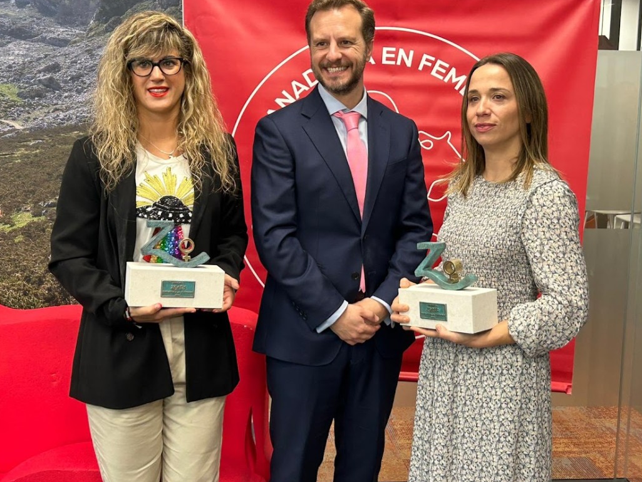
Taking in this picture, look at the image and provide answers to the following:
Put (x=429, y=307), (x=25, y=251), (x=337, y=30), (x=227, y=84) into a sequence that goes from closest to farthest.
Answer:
(x=429, y=307)
(x=337, y=30)
(x=227, y=84)
(x=25, y=251)

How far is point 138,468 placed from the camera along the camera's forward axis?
1.91m

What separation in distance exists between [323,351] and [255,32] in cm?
148

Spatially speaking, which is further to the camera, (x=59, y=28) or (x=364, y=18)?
(x=59, y=28)

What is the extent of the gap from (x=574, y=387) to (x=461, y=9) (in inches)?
75.2

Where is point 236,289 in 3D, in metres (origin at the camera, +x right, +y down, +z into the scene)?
(-0.24, 0.14, 1.95)

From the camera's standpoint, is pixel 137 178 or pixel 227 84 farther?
pixel 227 84

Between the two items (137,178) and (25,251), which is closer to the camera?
(137,178)

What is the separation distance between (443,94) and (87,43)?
1.98m

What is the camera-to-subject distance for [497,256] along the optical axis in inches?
70.2

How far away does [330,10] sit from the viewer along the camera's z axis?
2.15 metres

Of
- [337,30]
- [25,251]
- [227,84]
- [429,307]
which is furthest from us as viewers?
[25,251]

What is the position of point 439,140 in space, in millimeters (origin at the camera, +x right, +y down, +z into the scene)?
(540, -457, 3087)

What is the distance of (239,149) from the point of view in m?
2.96

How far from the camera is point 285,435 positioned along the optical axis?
221cm

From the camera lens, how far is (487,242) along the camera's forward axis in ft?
5.88

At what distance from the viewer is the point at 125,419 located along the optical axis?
186 centimetres

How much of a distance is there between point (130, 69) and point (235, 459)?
1.42 meters

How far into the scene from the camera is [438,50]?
300 cm

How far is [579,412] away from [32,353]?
8.44 feet

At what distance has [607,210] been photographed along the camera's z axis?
3244 mm

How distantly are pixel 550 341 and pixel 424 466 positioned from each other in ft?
1.70

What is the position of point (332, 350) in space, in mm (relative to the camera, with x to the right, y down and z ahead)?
(36, 345, 2145)
